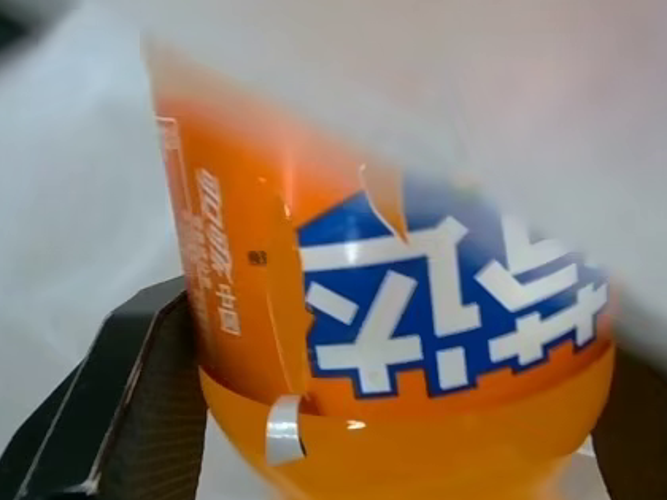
### Tell me the distance between the orange soda bottle @ (423, 381) and the spot at pixel (445, 302). Measure in m. Number only.
0.009

### Depth to the orange soda bottle @ (423, 381), please. Measure in m. Number only.
0.067

### Kindly provide the distance between the spot at pixel (40, 470) and the spot at pixel (607, 394). Measure in m. Number only.
0.068

### Looking at this photo, what's the depth of the spot at pixel (332, 250), in m? Number only.
0.066

### Depth of the spot at pixel (119, 438) from the viewer, in m? Number only.
0.064

### Which has more distance from the camera: the spot at pixel (607, 394) or the spot at pixel (40, 470)?
spot at pixel (607, 394)

